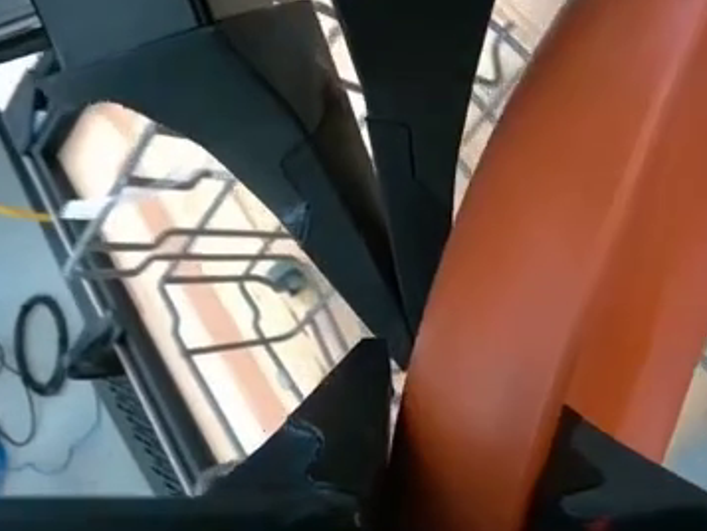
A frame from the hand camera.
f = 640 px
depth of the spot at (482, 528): 2.6 inches
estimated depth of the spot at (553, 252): 2.7 inches
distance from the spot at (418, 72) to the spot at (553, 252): 1.7 inches
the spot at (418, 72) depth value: 3.8 inches
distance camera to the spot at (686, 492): 2.4 inches
